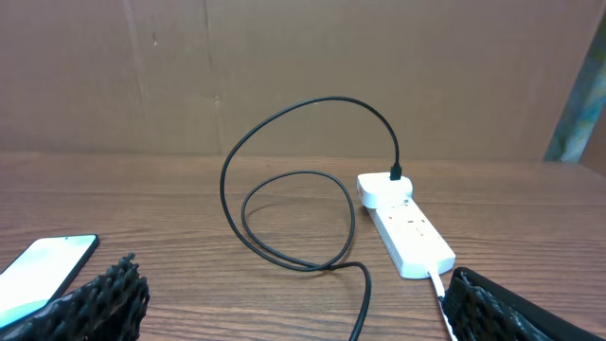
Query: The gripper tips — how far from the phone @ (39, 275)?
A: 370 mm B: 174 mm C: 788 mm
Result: A: 370 mm
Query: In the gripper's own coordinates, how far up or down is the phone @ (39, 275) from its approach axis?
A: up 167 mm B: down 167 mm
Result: B: down 167 mm
